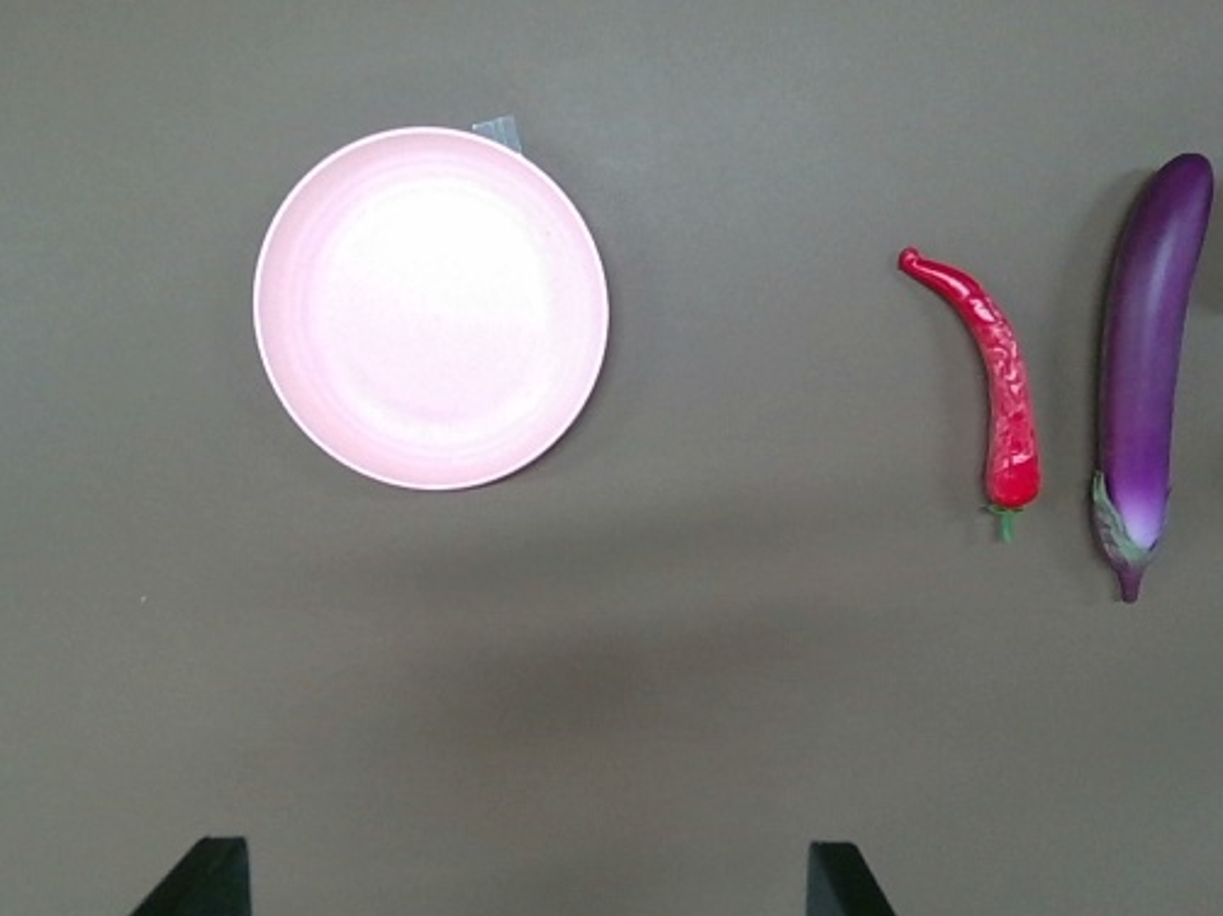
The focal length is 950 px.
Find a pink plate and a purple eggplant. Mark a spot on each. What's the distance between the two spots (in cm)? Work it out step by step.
Pink plate: pixel (429, 281), depth: about 53.3 cm
Purple eggplant: pixel (1156, 257), depth: about 50.3 cm
Gap across the image: about 39.5 cm
Depth gap = 53.3 - 50.3 = 3.0 cm
Distance = sqrt(gap across the image^2 + depth gap^2) = sqrt(39.5^2 + 3.0^2) = 39.6 cm
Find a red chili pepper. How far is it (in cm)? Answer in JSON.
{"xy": [1014, 451], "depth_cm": 53.6}
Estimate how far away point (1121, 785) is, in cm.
59.4
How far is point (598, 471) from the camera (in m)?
0.562
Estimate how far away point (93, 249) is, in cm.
54.3
